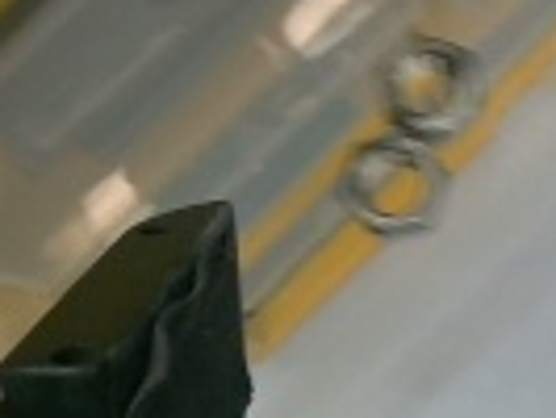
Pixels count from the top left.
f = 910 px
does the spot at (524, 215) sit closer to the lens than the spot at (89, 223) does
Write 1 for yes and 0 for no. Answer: 0
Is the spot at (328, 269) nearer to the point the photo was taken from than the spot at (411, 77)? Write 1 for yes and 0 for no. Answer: 0
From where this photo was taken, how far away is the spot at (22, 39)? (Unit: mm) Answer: 150
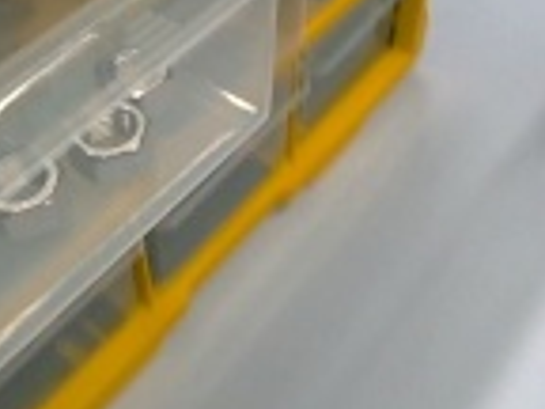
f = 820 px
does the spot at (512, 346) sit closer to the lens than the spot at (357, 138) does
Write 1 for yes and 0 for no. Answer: 1
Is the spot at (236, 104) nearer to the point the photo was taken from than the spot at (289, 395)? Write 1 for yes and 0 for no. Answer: 1
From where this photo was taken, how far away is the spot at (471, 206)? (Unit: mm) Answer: 494
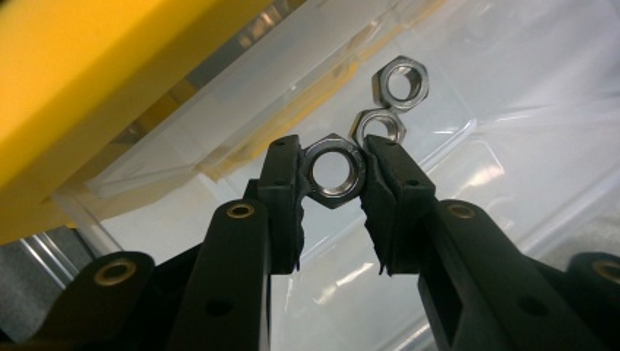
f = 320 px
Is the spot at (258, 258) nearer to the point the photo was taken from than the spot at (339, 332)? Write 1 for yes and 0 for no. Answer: 1
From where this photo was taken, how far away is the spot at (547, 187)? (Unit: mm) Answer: 374
